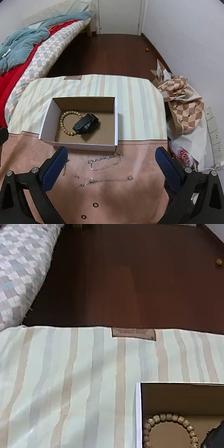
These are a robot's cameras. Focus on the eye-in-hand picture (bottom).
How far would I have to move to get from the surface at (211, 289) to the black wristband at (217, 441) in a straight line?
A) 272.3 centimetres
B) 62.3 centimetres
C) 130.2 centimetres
C) 130.2 centimetres
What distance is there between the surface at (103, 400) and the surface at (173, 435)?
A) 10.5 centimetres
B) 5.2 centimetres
A) 10.5 centimetres
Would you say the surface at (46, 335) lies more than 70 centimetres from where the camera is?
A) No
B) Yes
A) No
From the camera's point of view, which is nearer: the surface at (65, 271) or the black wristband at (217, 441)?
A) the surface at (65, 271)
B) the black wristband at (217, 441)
B) the black wristband at (217, 441)
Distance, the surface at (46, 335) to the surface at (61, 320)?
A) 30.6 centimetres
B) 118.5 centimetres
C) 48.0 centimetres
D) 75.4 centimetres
D) 75.4 centimetres
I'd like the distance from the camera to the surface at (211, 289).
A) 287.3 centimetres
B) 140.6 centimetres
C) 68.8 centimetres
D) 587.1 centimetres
B) 140.6 centimetres
